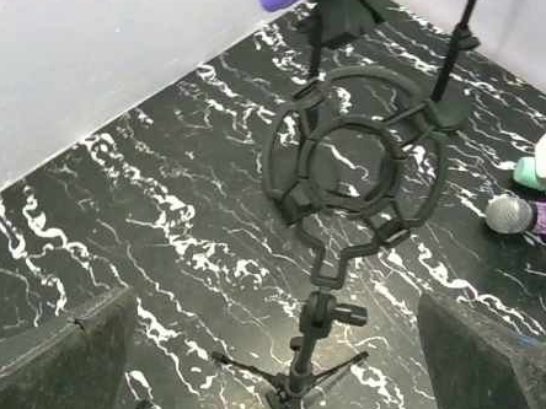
[request] How far must the arm move sideways so the gripper is aligned with the small tripod at (x=322, y=311)? A rough figure will do.
[reply] 24 millimeters to the right, approximately.
[request] Robot, how far forward along the tool axis is the small tripod at (x=322, y=311) from your fingertips? A rough figure will do.
[reply] Around 62 millimeters to go.
